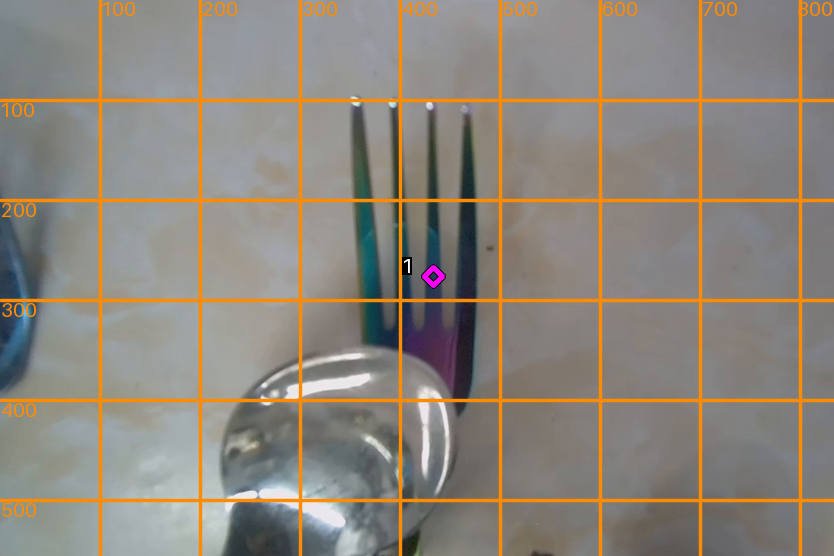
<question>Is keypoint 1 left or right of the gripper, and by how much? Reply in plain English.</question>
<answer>Relative to the jaws, the side-to-side position of keypoint 1 is 8 mm left.</answer>
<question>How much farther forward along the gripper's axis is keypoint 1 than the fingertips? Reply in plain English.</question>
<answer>Along where the gripper points, the separation between its tips and keypoint 1 is 20 mm.</answer>
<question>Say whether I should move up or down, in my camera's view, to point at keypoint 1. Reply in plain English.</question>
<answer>In the camera picture, the vertical way to aim at keypoint 1 is up.</answer>
